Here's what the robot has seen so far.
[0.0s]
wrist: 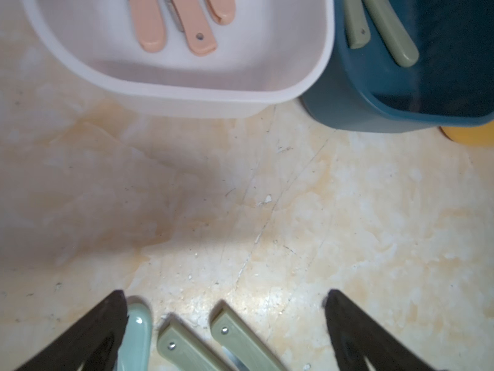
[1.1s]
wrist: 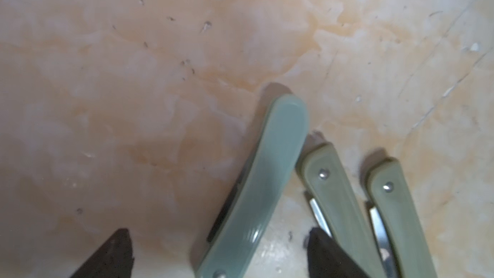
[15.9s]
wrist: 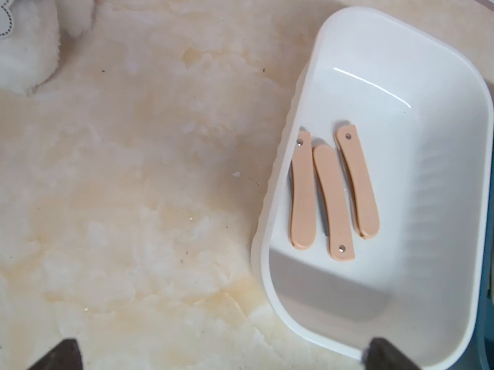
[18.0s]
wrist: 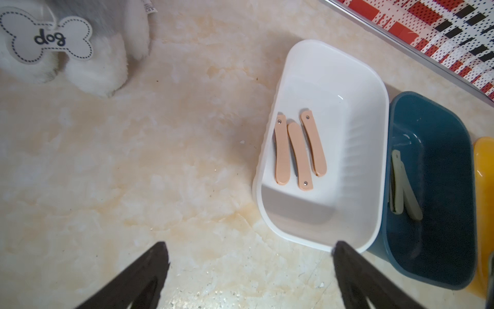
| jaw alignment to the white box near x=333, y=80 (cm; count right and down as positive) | 13.8, -5.9 |
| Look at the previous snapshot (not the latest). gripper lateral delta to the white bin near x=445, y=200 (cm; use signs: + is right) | 19.5 |
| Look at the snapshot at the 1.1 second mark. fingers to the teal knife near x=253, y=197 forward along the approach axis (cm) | 2.1 |
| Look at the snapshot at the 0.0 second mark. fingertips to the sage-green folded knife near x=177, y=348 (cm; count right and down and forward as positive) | -3.4, 8.2, 2.3 |
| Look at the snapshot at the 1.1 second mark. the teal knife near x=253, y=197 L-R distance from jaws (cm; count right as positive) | 1.7 |
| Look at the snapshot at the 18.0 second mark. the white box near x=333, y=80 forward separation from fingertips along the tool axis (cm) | 24.0 |
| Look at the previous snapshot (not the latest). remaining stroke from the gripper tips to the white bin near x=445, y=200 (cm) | 16.3 |
